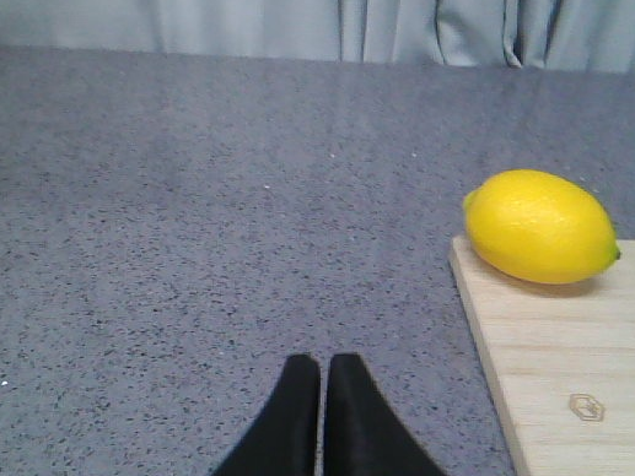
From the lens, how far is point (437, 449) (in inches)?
11.95

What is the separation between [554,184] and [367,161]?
0.632 ft

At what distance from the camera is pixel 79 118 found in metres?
0.546

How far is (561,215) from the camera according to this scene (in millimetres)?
338

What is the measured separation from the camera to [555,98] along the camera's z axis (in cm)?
62.9

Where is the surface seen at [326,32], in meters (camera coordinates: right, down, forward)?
(0.009, -0.225, 0.658)

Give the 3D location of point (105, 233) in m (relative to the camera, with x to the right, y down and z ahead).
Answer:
(-0.147, -0.003, 0.423)

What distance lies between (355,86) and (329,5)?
0.307 ft

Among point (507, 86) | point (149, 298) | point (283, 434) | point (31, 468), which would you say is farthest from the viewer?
point (507, 86)

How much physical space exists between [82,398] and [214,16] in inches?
18.16

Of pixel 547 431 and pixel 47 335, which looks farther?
pixel 47 335

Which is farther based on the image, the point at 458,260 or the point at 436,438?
the point at 458,260

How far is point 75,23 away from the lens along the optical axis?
64.5 centimetres

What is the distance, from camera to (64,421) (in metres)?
0.307

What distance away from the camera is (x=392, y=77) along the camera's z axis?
2.130 feet

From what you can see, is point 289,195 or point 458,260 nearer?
point 458,260

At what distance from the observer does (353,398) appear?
9.5cm

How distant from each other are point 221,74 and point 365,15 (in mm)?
167

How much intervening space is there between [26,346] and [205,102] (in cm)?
31.3

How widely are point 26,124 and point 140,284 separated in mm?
241

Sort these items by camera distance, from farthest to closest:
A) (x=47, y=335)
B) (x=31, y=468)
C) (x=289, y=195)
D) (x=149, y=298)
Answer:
(x=289, y=195)
(x=149, y=298)
(x=47, y=335)
(x=31, y=468)

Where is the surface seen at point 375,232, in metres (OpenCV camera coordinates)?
(0.042, -0.004, 0.439)

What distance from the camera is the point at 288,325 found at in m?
0.363
